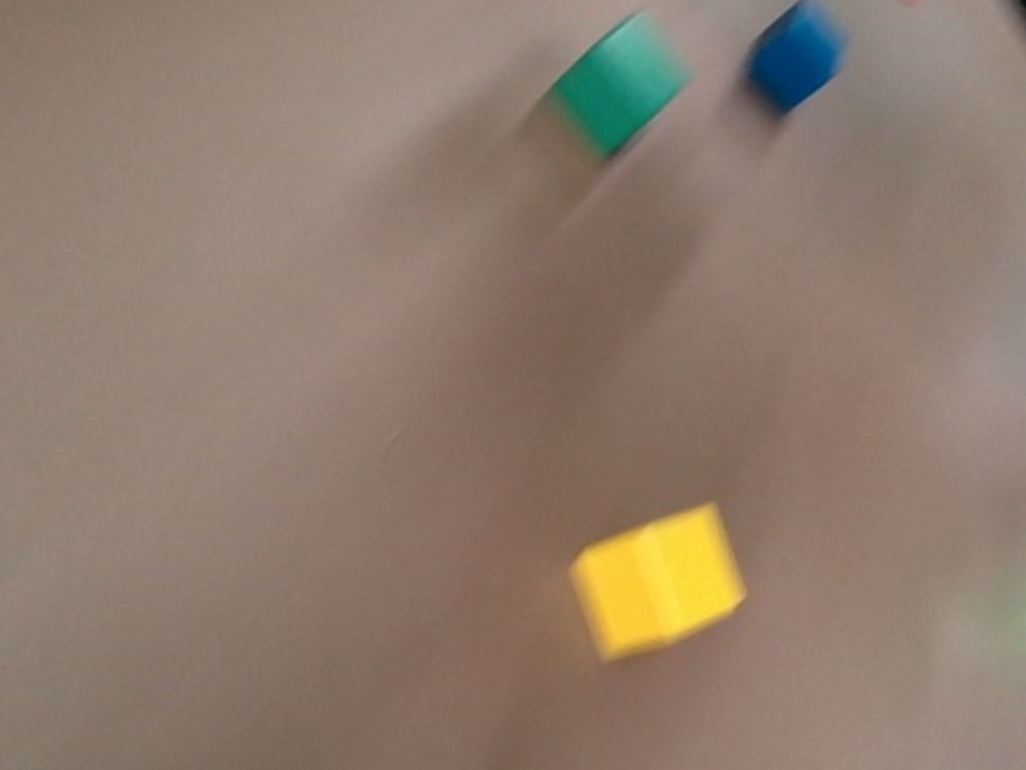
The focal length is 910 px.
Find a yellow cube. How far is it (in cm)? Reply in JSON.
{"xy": [663, 579], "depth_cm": 41.7}
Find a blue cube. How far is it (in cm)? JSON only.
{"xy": [798, 54], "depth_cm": 66.7}
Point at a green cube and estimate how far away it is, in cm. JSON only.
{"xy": [628, 78], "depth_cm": 50.1}
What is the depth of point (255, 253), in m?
0.381
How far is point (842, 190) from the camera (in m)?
0.762
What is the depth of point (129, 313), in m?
0.338
